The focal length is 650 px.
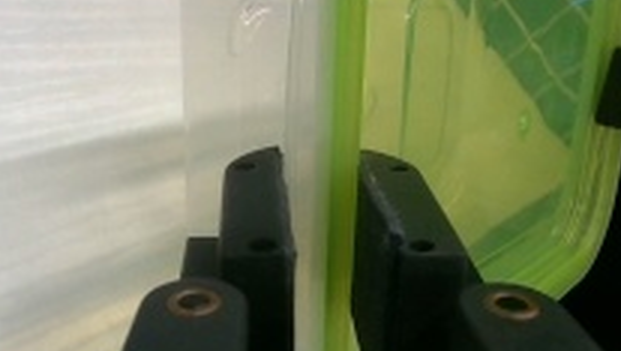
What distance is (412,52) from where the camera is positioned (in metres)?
0.192

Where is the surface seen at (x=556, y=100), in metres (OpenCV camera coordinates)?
(0.077, -0.023, 0.211)

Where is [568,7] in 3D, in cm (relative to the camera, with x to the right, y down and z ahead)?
(7.6, -4.9, 20.0)

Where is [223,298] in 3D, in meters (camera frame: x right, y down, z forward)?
(-0.010, 0.014, 0.073)

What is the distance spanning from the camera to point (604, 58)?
207mm

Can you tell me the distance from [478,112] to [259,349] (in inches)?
5.61

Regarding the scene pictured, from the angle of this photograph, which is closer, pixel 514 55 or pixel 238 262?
pixel 238 262

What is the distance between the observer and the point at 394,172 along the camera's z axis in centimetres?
10.6

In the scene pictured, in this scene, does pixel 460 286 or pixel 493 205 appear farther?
pixel 493 205

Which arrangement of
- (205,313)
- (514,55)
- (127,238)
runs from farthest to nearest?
(127,238) → (514,55) → (205,313)

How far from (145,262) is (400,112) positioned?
225 millimetres

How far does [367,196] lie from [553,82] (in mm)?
132

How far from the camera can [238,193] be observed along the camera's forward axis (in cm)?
9.8

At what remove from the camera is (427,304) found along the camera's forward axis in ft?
0.265

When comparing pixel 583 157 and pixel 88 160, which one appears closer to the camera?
pixel 583 157

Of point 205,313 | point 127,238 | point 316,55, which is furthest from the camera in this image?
point 127,238

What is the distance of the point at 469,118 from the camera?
0.673 feet

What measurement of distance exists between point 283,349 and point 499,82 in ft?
0.478

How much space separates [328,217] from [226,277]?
0.027 meters

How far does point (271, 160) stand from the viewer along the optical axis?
111 millimetres

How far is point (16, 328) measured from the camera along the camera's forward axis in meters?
0.305

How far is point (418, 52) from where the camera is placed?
19.2cm

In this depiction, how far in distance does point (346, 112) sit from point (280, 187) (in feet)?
0.051
